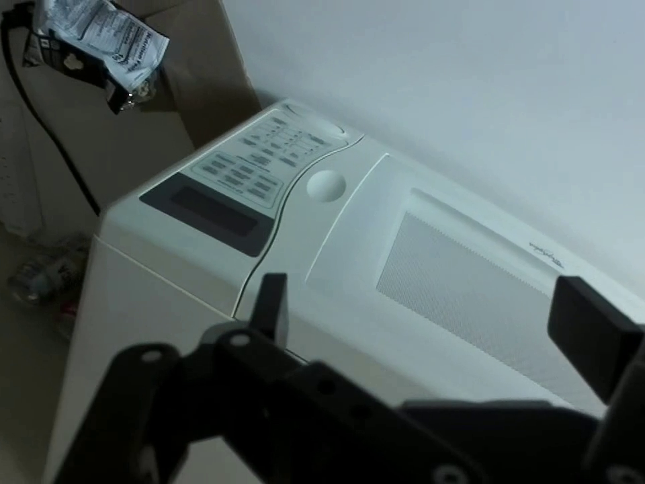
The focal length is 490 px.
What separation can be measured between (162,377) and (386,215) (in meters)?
0.341

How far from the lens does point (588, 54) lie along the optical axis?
0.441 metres

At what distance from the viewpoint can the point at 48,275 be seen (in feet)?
2.496

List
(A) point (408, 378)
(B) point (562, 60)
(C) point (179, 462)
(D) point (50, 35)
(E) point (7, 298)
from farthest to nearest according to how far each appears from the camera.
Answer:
(E) point (7, 298) → (D) point (50, 35) → (B) point (562, 60) → (A) point (408, 378) → (C) point (179, 462)

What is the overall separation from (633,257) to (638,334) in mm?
462

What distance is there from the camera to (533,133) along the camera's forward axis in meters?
0.489

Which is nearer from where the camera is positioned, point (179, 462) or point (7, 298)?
point (179, 462)

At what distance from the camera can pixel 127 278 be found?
316mm

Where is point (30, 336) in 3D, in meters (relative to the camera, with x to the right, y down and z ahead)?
(-0.468, 0.151, 0.792)

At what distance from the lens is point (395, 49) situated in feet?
1.613

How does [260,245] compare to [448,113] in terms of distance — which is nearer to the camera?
[260,245]

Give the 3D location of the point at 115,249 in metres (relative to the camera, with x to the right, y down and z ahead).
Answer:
(-0.130, 0.004, 0.309)

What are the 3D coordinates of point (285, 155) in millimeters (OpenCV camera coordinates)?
(-32, -75, 427)

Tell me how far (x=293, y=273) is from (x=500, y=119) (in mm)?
303

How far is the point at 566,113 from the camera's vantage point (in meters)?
0.471

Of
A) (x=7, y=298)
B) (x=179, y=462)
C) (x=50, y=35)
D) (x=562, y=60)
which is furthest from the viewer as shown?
(x=7, y=298)

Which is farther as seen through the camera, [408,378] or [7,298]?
[7,298]

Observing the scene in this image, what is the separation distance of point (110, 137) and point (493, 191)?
0.496 metres

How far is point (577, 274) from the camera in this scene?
512 millimetres

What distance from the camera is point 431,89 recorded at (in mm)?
500

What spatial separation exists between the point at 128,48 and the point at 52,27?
0.294 feet

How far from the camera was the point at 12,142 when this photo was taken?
72.6 cm

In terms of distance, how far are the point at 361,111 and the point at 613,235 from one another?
0.962 feet
